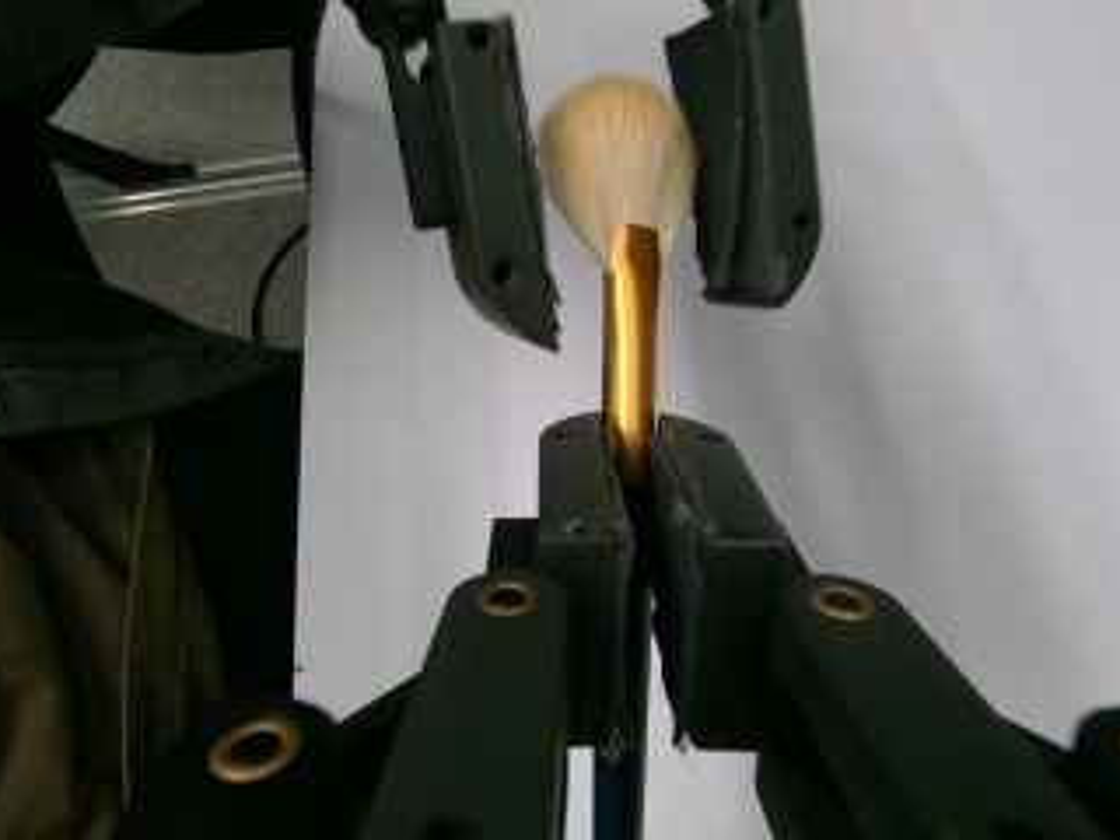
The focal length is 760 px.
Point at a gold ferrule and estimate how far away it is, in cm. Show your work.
Location: (631, 278)
Edge pixels: (626, 481), (634, 225)
Apparent size = sqrt((634 - 626)^2 + (481 - 225)^2) = 256 px
Real size ≈ 3.0 cm
Distance = focal length * real size / apparent size = 760 * 3.0 / 256 = 8.9 cm
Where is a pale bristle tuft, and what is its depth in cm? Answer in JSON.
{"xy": [617, 152], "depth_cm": 9.2}
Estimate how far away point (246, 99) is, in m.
1.26
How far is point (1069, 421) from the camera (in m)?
0.24
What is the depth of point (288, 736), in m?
0.06
